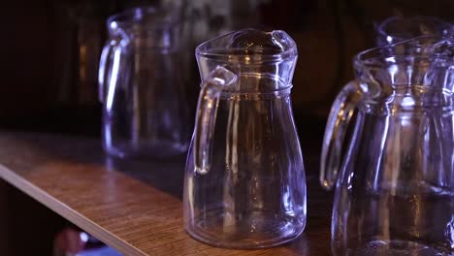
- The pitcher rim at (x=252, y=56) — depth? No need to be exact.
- 100 centimetres
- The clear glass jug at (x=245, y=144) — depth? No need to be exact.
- 103 centimetres
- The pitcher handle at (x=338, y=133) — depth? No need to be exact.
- 95 centimetres
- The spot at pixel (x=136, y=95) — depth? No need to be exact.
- 134 centimetres
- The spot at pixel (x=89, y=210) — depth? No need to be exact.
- 110 centimetres
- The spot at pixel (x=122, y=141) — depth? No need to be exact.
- 134 centimetres
